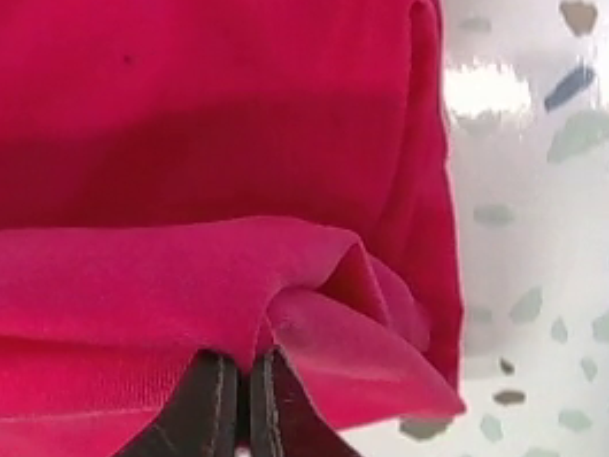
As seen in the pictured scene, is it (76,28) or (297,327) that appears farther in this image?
(76,28)

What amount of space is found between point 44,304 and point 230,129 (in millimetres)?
124

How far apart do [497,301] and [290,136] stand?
0.09 m

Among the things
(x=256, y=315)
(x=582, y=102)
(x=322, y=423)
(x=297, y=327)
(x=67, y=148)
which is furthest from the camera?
(x=67, y=148)

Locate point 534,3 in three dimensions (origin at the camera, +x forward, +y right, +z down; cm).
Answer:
(24.7, 6.1, -6.0)

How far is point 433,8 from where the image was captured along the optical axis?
246mm

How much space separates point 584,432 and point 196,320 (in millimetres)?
207

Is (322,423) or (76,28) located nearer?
(322,423)

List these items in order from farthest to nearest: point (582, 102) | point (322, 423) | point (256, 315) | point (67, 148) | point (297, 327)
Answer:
point (67, 148), point (582, 102), point (297, 327), point (256, 315), point (322, 423)

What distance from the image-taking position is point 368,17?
0.807 feet

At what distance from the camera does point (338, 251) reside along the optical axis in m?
0.20

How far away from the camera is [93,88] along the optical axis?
0.27 metres

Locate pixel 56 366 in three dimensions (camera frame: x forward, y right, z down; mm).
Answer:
(161, -45, 25)

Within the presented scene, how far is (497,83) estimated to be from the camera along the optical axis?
10.21 inches

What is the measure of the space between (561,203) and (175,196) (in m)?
0.12

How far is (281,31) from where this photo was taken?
0.25 meters

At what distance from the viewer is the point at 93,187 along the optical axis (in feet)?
0.93

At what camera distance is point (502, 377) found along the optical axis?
30.4cm

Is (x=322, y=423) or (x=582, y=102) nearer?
(x=322, y=423)

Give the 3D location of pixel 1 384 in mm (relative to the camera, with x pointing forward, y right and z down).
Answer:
(165, -57, 29)

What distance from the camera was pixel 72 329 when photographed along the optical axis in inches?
6.05

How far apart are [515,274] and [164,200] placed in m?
0.11

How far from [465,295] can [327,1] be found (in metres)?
0.10
